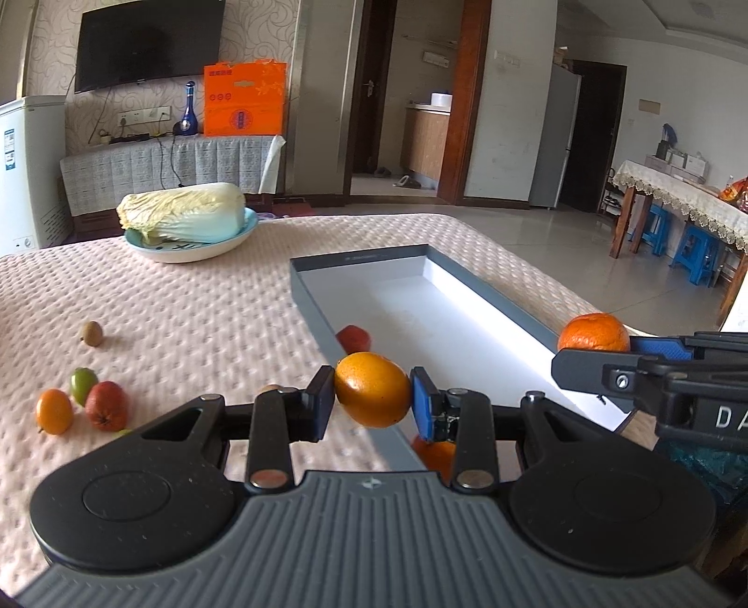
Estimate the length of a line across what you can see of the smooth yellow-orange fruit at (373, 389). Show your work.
True size ≈ 3.1 cm
Opposite edges: (373, 353), (373, 427)
Size in pixels = 427 − 353 = 74 px
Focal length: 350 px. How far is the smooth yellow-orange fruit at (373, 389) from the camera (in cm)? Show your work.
Depth = focal length × true size ÷ size in pixels = 350 × 3.1 ÷ 74 = 14.7 cm
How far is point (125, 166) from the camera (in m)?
1.320
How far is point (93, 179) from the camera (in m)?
1.267
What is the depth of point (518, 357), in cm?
30.5
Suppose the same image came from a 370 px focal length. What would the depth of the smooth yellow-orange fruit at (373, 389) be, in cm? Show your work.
Depth = focal length × true size ÷ size in pixels = 370 × 3.1 ÷ 74 = 15.5 cm
